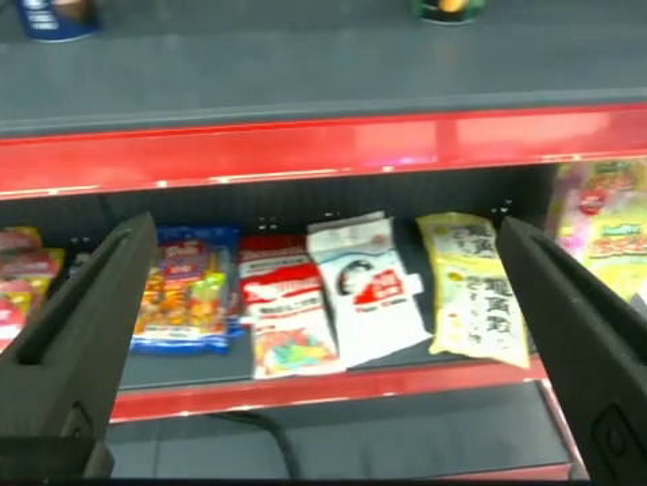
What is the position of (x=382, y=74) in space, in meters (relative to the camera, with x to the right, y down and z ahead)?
(0.047, -0.134, 0.358)

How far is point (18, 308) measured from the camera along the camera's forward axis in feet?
2.042

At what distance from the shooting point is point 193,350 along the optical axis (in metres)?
0.612

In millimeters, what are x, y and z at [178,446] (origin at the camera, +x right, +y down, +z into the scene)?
(-305, 428, 900)

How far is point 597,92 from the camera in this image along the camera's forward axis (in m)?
0.340

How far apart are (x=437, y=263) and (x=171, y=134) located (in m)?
0.545

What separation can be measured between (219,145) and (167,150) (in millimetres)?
36

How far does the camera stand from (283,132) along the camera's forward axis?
0.309 meters

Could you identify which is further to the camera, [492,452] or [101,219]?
[492,452]

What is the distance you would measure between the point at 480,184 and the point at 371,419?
0.550m

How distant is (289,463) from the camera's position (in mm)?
900

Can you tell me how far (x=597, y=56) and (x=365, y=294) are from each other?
40.0 centimetres

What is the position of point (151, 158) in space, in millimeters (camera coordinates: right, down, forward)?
(-121, -59, 303)

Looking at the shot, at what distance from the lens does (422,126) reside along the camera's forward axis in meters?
0.322

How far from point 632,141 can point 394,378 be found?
414 millimetres

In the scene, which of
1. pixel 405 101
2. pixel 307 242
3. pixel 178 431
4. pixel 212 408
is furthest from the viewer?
pixel 178 431

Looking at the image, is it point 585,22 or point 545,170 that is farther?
point 545,170

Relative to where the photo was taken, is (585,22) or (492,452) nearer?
(585,22)

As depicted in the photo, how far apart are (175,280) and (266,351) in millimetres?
182

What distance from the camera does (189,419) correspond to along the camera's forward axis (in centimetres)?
93.9

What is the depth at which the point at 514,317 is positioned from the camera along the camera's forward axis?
2.205 ft

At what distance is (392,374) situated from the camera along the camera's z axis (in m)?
0.628

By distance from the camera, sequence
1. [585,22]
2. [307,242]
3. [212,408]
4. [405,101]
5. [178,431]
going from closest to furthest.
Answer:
[405,101]
[585,22]
[212,408]
[307,242]
[178,431]
